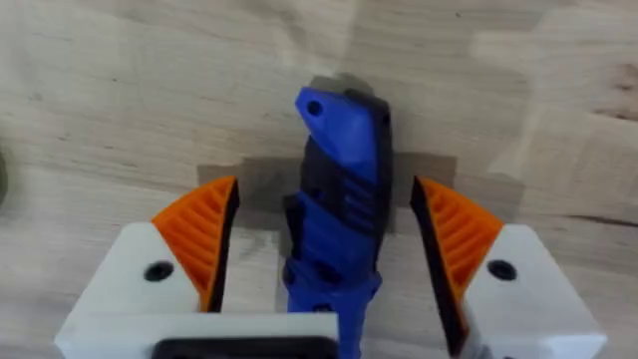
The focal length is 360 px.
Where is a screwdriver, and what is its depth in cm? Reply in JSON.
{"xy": [338, 214], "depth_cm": 18.8}
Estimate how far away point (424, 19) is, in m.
0.18
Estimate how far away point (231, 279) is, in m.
0.25
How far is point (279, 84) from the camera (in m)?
0.20
